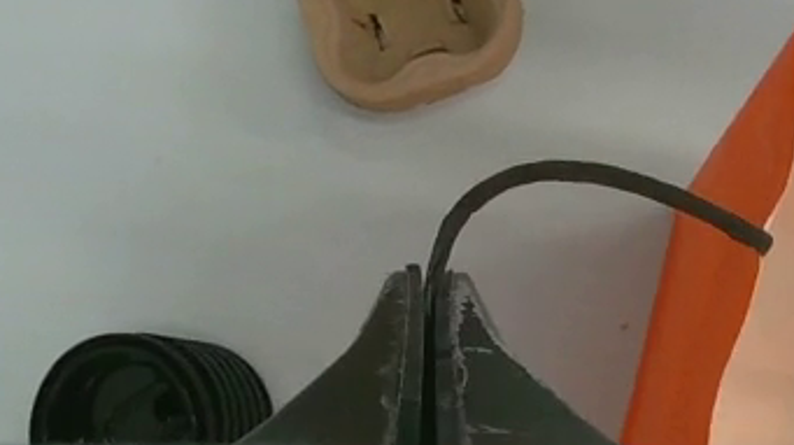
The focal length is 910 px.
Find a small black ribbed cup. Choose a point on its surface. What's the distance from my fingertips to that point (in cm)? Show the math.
Where the fingertips would meet: at (429, 297), depth ≈ 14.9 cm
Small black ribbed cup: at (124, 390), depth ≈ 42.4 cm
Forward = object depth - fingertip depth = 42.4 - 14.9 = 27.5 cm
Right of the fingertips ≈ -14.6 cm
Down from the fingertips ≈ 7.6 cm
Total distance = sqrt(forward^2 + right^2 + down^2) = sqrt(27.5^2 + (-14.6)^2 + 7.6^2) = 32.0 cm
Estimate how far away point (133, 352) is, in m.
0.41
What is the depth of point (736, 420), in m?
0.45
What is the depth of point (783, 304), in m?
0.45
